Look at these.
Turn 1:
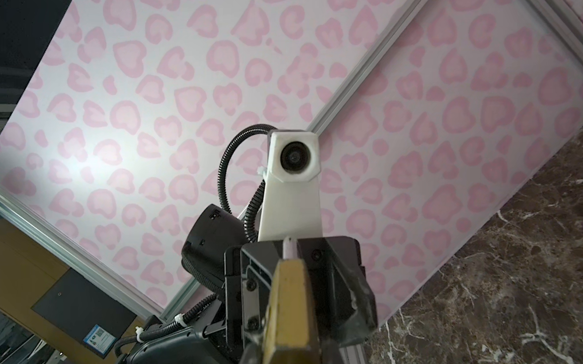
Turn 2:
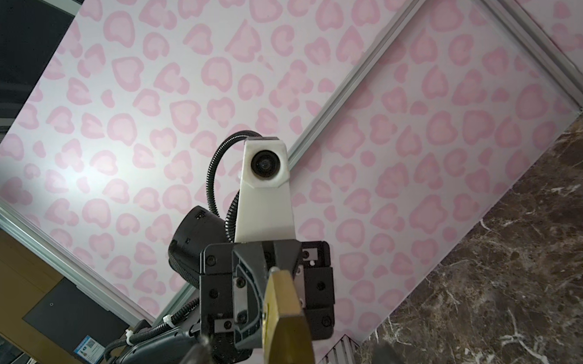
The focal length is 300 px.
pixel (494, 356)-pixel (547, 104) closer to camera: Pixel (494, 356)
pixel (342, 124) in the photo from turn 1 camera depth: 26.0 inches
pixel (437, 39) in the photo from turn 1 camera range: 24.3 inches
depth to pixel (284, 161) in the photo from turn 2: 9.0 inches
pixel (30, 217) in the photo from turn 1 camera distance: 26.9 inches
